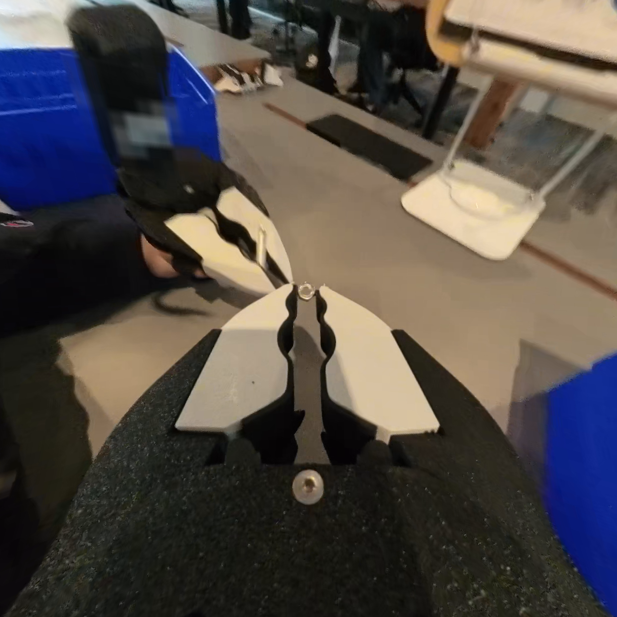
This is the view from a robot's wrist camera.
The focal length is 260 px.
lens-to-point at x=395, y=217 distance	38.2 centimetres
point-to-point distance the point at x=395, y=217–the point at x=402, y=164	16.3 centimetres
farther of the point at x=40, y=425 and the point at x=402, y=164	the point at x=402, y=164
